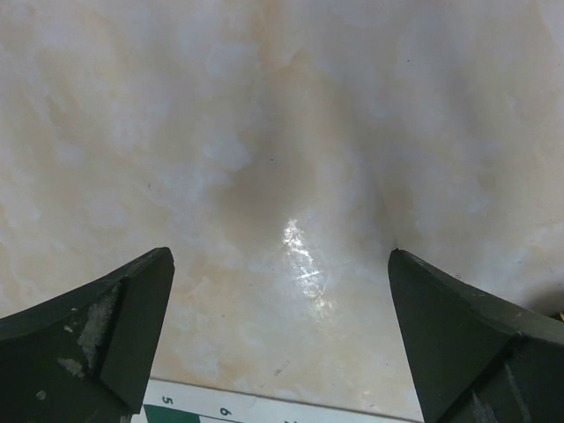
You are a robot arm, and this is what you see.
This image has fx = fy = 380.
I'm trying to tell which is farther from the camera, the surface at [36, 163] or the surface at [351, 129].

surface at [36, 163]

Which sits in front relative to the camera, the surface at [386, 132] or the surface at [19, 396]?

surface at [19, 396]

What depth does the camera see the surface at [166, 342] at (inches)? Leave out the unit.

8.1

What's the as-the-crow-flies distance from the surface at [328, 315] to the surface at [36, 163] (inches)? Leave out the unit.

6.4

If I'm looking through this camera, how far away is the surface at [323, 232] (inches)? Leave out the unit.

6.2

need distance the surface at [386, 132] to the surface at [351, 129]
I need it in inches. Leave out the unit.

0.5

